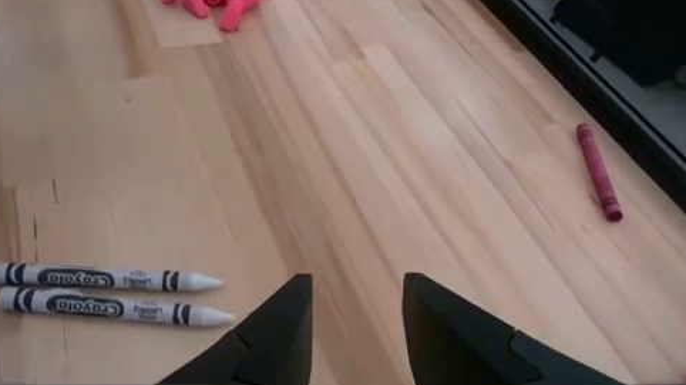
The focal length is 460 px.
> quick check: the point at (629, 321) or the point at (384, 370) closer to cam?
point at (384, 370)
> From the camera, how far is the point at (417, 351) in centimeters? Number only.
9.3
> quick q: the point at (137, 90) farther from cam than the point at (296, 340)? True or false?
True.
